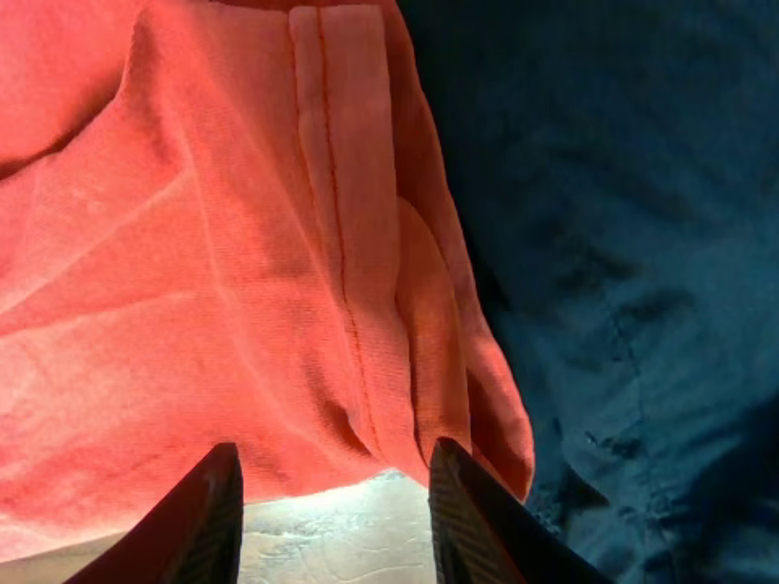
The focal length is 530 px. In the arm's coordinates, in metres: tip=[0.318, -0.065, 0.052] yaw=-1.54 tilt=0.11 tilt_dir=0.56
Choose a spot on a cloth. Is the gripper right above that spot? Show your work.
Cloth: pixel (646, 120)
Where the gripper would land: (341, 379)
Gap right in the picture ≈ 0.064 m
Gap up in the picture ≈ 0.061 m
Picture right, in the arm's axes = (cos(yaw), sin(yaw)) = (cos(-1.54), sin(-1.54)) = (0.031, -1.000)
Picture up, in the arm's axes = (-sin(yaw), cos(yaw)) = (1.000, 0.031)
Move = gap right × picture right + gap up × picture up = 0.064 × (0.031, -1.000) + 0.061 × (1.000, 0.031) = (0.063, -0.062) m
New position = tip + move = (0.318, -0.065) + (0.063, -0.062) = (0.381, -0.127) m
Length of the move = √(0.063² + (-0.062)²) = 0.088 m
Lined up (within 0.02 m)? 0.088 ≥ 0.02, so no
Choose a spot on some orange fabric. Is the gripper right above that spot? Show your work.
Orange fabric: pixel (145, 270)
Where the gripper would land: (341, 379)
Gap right in the picture ≈ -0.054 m
Gap up in the picture ≈ 0.022 m
Picture right, in the arm's axes = (cos(yaw), sin(yaw)) = (cos(-1.54), sin(-1.54)) = (0.031, -1.000)
Picture up, in the arm's axes = (-sin(yaw), cos(yaw)) = (1.000, 0.031)
Move = gap right × picture right + gap up × picture up = -0.054 × (0.031, -1.000) + 0.022 × (1.000, 0.031) = (0.020, 0.055) m
New position = tip + move = (0.318, -0.065) + (0.020, 0.055) = (0.338, -0.010) m
Length of the move = √(0.020² + 0.055²) = 0.059 m
Lined up (within 0.02 m)? 0.059 ≥ 0.02, so no
